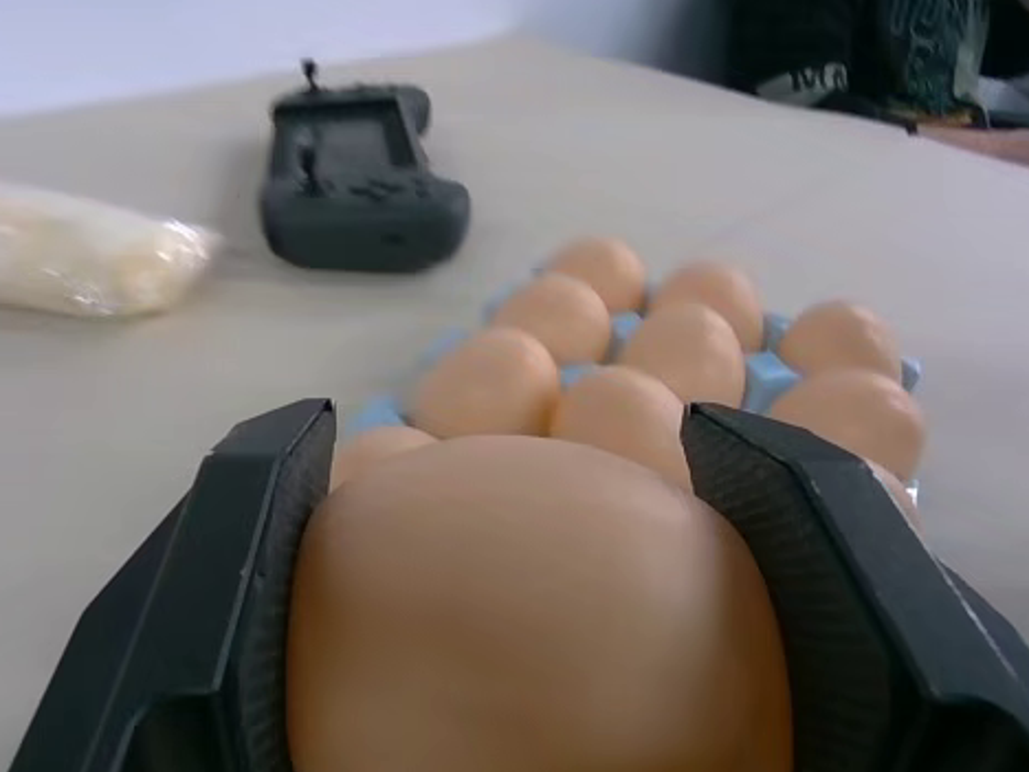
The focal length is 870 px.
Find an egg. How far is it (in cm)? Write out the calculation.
Pixel: (535, 682)
Edge pixels: (289, 668), (786, 668)
Size in the image = 786 − 289 = 497 px
True size ≈ 4.2 cm
Depth = focal length × true size ÷ size in the image = 870 × 4.2 ÷ 497 = 7.4 cm
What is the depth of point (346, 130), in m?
0.484
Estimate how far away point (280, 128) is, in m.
0.471
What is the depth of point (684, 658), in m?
0.069
